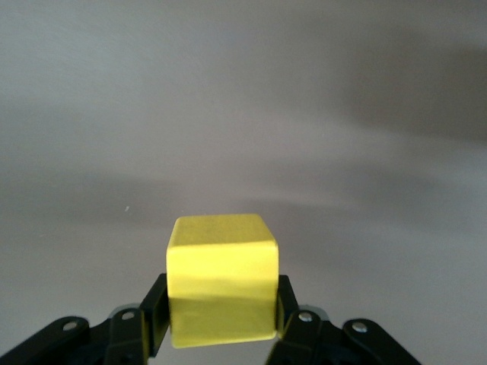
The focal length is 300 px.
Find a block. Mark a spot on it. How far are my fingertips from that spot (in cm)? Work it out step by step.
Where the fingertips would meet: at (226, 290), depth ≈ 16.4 cm
Block: at (223, 277), depth ≈ 13.3 cm
Forward = object depth - fingertip depth = 13.3 - 16.4 = -3.1 cm
Right of the fingertips ≈ 0.1 cm
Down from the fingertips ≈ -1.7 cm
Distance = sqrt(forward^2 + right^2 + down^2) = sqrt((-3.1)^2 + 0.1^2 + (-1.7)^2) = 3.5 cm
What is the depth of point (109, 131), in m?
0.294
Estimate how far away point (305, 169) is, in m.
0.316
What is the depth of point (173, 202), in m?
0.316
